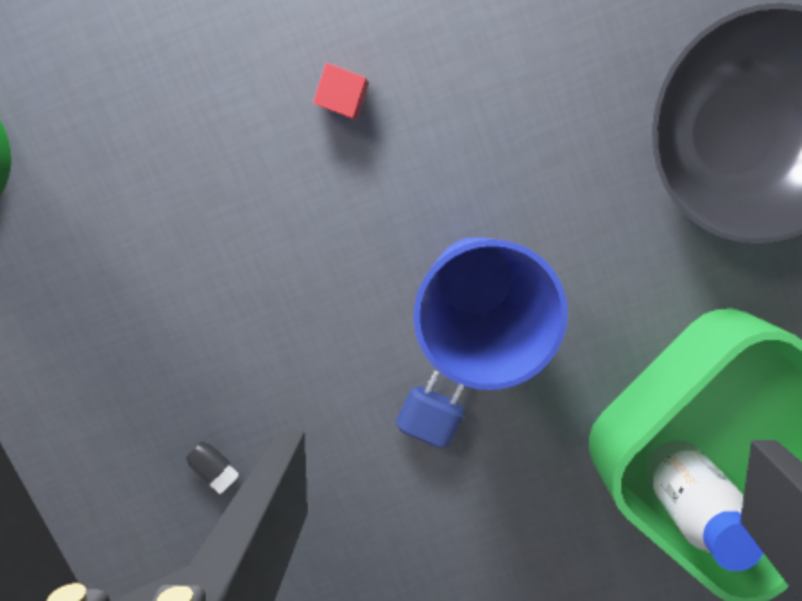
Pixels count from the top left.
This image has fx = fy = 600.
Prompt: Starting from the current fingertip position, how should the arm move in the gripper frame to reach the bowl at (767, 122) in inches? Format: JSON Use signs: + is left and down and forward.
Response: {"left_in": -7.3, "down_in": -3.4, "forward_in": 10.8}

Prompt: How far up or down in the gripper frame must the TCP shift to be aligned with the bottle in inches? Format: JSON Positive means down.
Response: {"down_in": 5.4}

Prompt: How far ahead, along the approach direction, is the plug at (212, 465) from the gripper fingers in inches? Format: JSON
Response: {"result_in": 9.5}

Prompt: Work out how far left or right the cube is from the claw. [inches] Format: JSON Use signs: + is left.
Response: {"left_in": 3.2}

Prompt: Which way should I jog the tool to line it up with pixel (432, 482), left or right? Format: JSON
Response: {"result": "left"}

